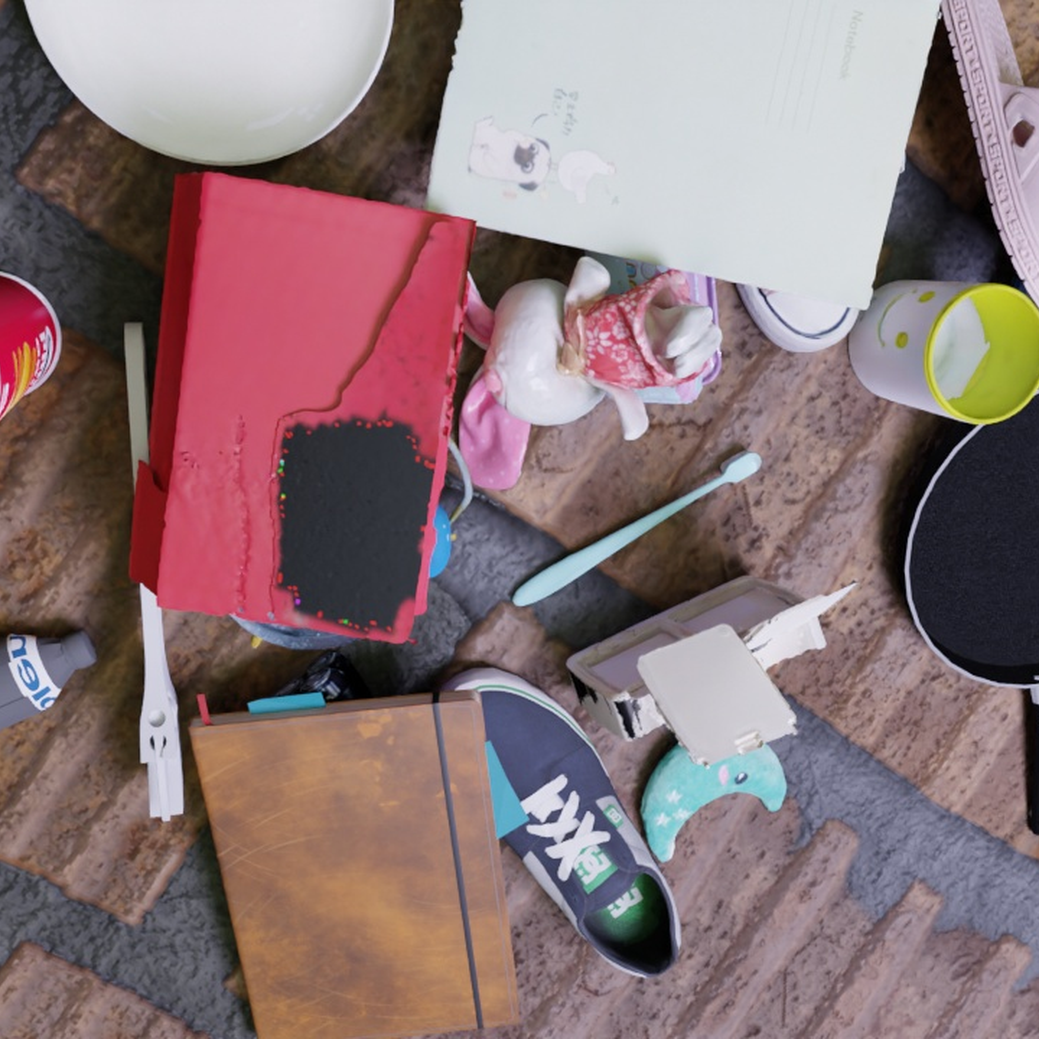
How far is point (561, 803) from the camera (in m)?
0.79
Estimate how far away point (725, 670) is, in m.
0.74
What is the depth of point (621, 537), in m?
0.83
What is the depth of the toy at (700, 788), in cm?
88.3
